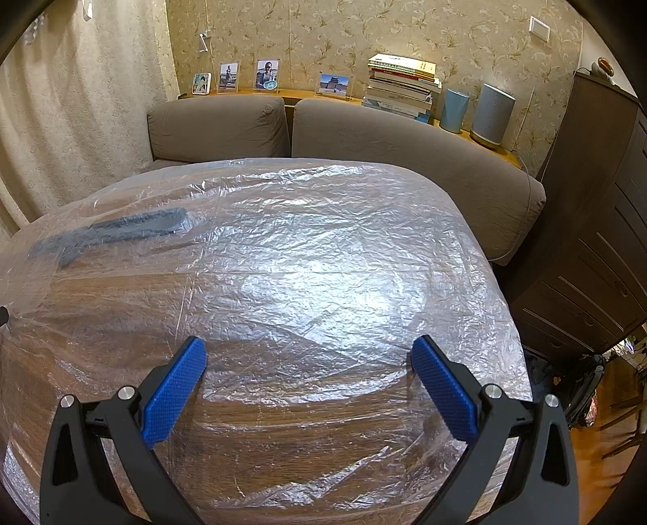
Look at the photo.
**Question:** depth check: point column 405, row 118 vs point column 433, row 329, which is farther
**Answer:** Point column 405, row 118.

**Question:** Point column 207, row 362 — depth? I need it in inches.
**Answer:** 4.2 in.

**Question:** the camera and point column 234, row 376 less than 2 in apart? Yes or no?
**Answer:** No.

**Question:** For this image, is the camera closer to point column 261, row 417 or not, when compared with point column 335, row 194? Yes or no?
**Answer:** Yes.

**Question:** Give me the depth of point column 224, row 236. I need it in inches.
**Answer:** 6.0 in.

